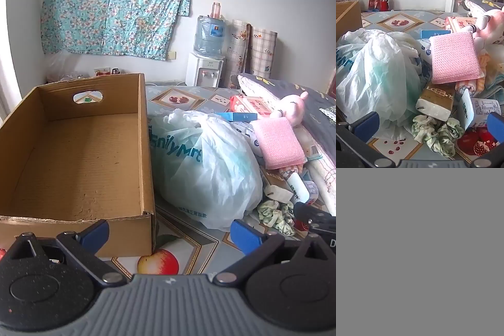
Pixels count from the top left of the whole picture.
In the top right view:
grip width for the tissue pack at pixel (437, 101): 5.5 cm.
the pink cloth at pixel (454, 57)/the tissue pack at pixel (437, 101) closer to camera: The tissue pack.
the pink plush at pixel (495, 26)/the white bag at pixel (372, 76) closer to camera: The white bag.
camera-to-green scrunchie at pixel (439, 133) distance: 26.0 cm.
